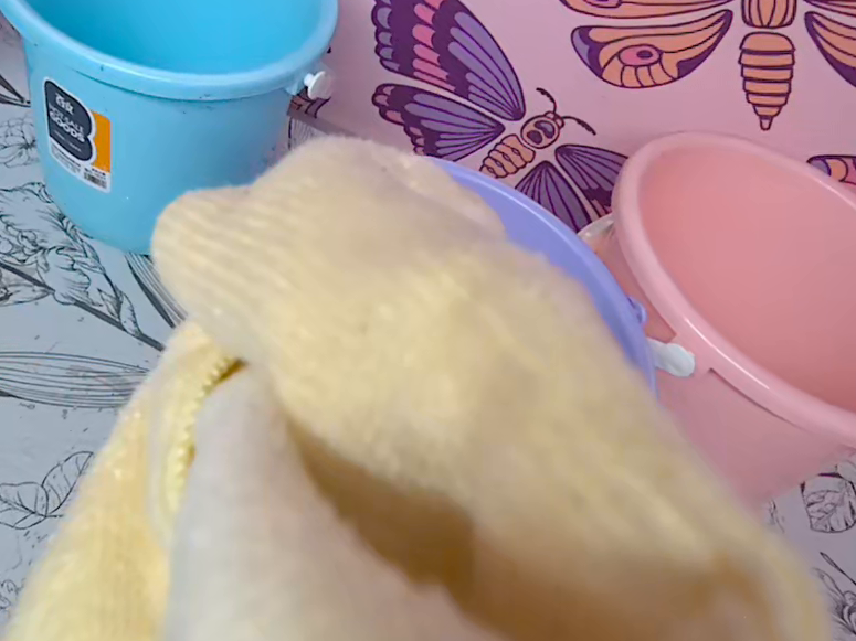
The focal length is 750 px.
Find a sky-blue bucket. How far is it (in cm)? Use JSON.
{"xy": [165, 1], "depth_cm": 57.8}
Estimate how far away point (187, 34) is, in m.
0.593
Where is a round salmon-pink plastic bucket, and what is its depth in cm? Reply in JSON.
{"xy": [820, 328], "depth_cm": 50.0}
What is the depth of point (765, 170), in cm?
49.8
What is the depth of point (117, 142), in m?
0.454
